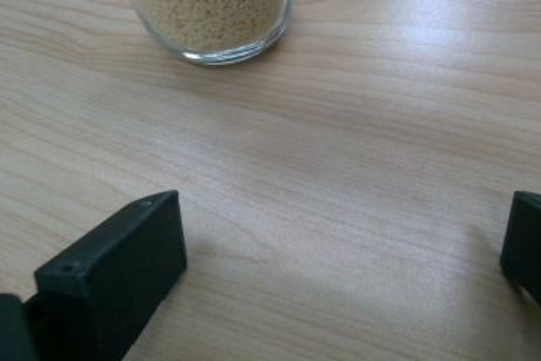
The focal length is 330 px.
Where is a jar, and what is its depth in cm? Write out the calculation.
Position in the image: (215, 32)
Edge pixels: (149, 32), (281, 32)
Apparent size = 281 − 149 = 132 px
True size ≈ 4.7 cm
Depth = focal length × true size / apparent size = 330 × 4.7 / 132 = 11.8 cm
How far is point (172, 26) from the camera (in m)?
0.108
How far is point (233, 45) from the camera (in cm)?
11.7
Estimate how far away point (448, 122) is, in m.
0.118
